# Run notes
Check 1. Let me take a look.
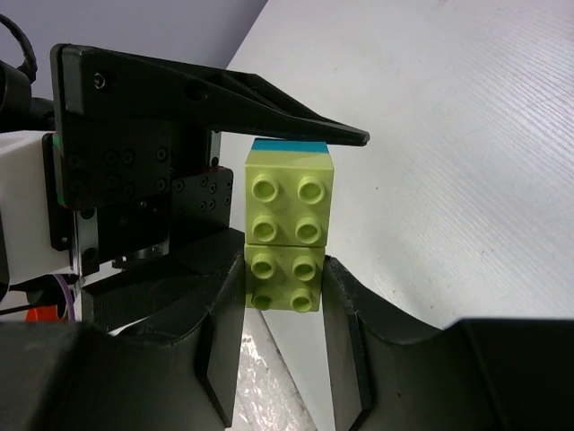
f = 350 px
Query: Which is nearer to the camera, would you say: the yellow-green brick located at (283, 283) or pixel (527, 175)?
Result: yellow-green brick located at (283, 283)
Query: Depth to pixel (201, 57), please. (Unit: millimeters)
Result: 639
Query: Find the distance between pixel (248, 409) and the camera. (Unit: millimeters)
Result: 464
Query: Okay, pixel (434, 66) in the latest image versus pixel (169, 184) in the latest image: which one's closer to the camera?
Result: pixel (169, 184) in the latest image
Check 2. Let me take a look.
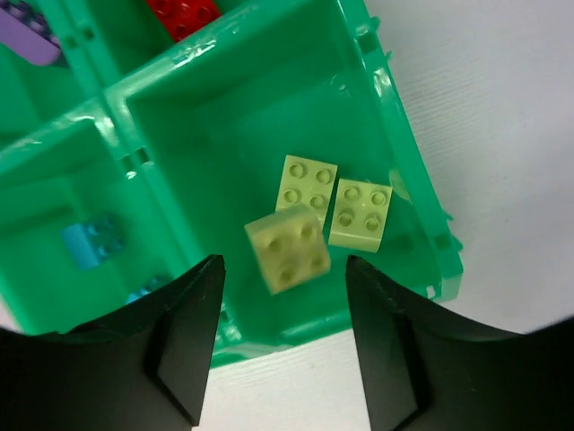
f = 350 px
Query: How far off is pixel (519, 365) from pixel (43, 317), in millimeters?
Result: 246
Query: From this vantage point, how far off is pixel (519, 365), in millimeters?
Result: 42
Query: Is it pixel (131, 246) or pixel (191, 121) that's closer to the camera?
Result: pixel (191, 121)
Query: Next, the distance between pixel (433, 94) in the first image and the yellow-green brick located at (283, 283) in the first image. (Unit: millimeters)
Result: 304
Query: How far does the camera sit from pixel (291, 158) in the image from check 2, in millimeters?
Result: 210
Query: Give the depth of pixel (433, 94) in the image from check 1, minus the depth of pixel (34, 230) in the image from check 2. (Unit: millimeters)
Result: 132
